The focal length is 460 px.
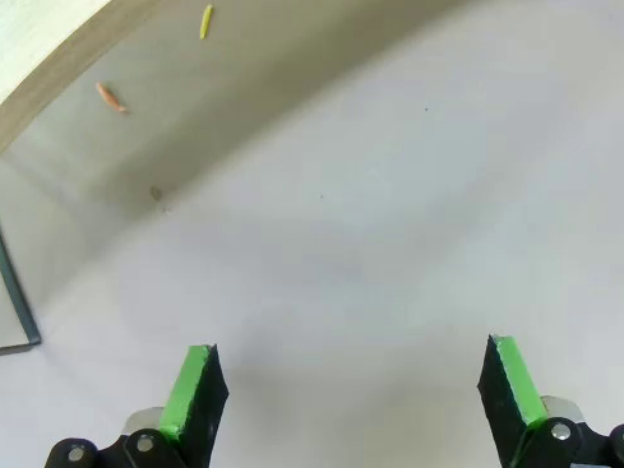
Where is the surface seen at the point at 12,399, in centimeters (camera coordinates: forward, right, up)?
(26.8, -21.5, -11.7)

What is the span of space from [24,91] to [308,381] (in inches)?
7.39

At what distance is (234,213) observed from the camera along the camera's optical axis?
0.247 meters

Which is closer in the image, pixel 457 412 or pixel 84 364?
pixel 457 412

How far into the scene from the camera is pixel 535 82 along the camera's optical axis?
22.2 cm

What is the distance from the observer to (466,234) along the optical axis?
223 millimetres

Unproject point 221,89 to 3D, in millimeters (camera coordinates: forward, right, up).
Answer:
(255, -53, 82)

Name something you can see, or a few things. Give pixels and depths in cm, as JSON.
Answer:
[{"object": "thin frame legs", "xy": [12, 276], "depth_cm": 27.5}]

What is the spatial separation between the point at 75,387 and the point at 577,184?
31.7cm

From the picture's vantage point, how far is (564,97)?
8.59 inches

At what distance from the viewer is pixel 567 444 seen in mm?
83

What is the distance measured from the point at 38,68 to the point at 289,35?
0.585 ft

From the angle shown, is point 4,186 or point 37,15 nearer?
point 37,15

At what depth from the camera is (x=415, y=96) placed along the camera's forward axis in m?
0.234

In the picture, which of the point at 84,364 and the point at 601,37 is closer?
the point at 601,37

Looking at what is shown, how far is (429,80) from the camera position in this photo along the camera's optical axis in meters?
0.233

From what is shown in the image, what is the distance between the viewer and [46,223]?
10.68 inches

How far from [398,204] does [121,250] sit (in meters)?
0.160
